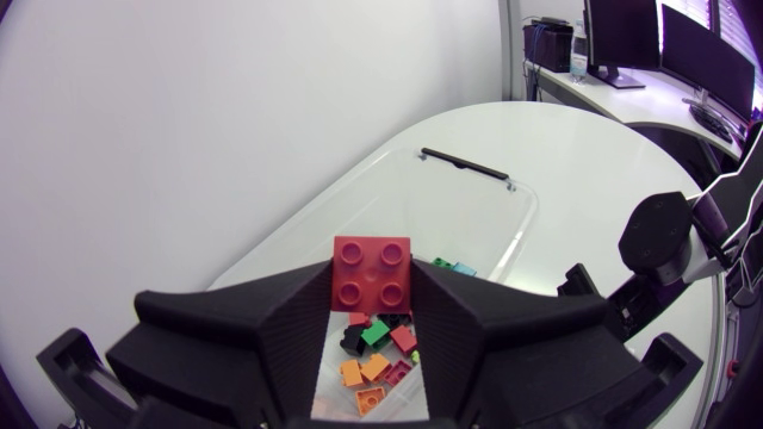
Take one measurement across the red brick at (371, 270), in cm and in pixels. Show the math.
Actual size ~ 3.0 cm
Edges: (371, 236), (371, 314)
Size in pixels = 314 - 236 = 78 px
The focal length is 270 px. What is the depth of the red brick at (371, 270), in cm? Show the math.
Distance = focal length * actual size / size in pixels = 270 * 3.0 / 78 = 10.4 cm
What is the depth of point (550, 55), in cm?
90.4
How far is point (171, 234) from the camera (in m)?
0.369
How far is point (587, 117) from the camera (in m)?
0.620
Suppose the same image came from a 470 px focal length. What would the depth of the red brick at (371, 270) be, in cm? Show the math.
Distance = focal length * actual size / size in pixels = 470 * 3.0 / 78 = 18.1 cm
